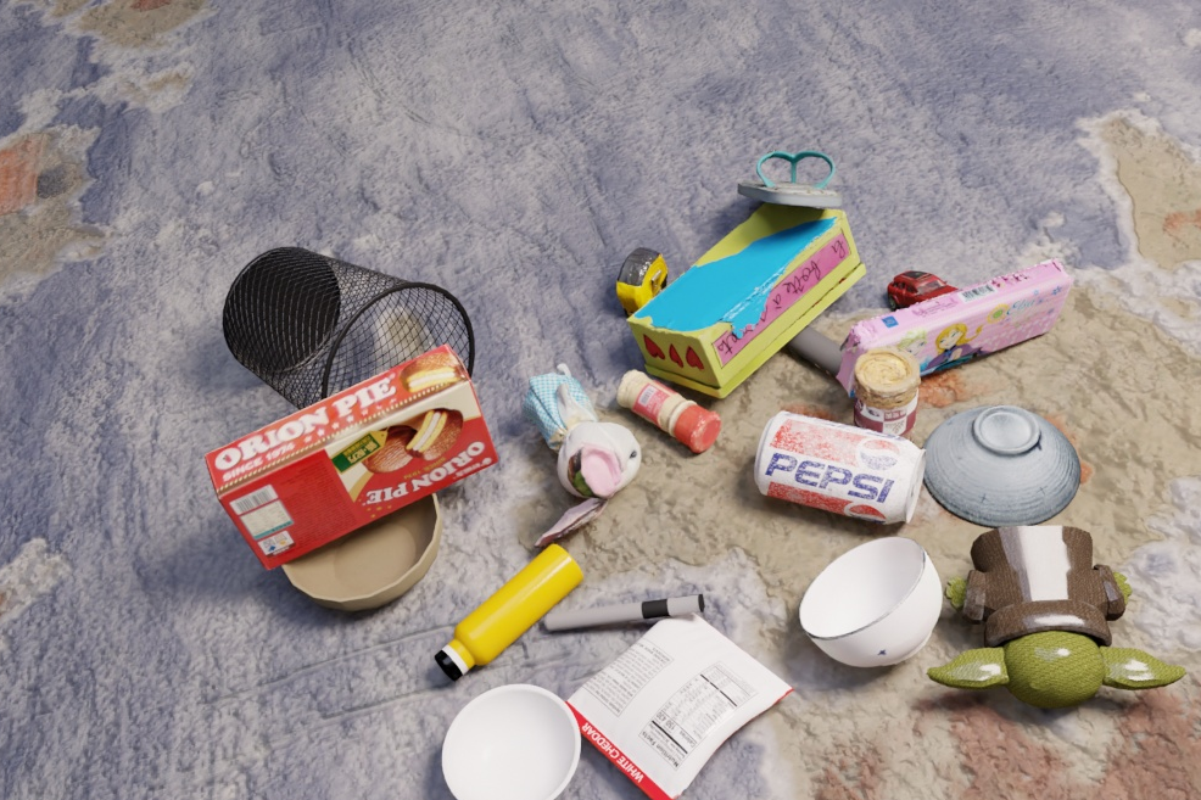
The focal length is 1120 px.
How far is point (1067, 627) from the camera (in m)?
0.833
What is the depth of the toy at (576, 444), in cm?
106.6
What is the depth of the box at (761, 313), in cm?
112.6
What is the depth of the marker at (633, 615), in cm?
95.6
